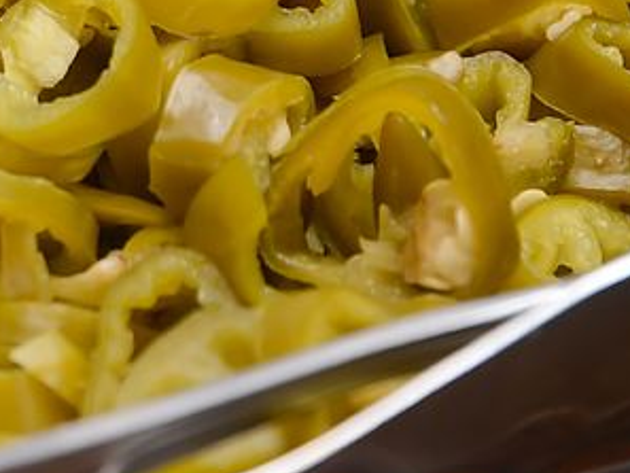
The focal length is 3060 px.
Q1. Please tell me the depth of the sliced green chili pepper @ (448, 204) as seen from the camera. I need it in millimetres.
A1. 302 millimetres

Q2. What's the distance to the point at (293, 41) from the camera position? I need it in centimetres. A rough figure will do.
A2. 32 centimetres

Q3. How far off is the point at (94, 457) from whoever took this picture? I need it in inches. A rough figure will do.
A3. 10 inches

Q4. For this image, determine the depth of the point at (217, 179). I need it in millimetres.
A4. 304 millimetres

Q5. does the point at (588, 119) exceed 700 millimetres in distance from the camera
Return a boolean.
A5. false

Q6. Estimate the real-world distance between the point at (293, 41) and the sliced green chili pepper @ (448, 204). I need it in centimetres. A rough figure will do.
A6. 3 centimetres

